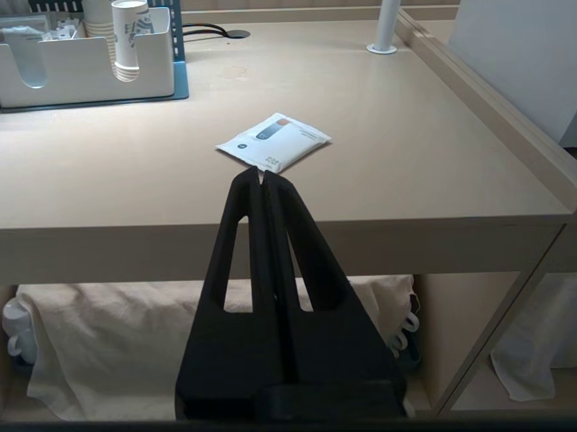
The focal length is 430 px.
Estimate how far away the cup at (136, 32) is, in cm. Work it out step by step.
Physical size: about 5.8 cm
Endpoints: (114, 34), (153, 31)
Apparent size = sqrt((153 - 114)^2 + (34 - 31)^2) = 39 px
Depth = focal length * physical size / apparent size = 430 * 5.8 / 39 = 63.9 cm
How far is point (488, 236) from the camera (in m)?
0.477
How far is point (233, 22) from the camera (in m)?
0.975
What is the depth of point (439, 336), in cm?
74.7
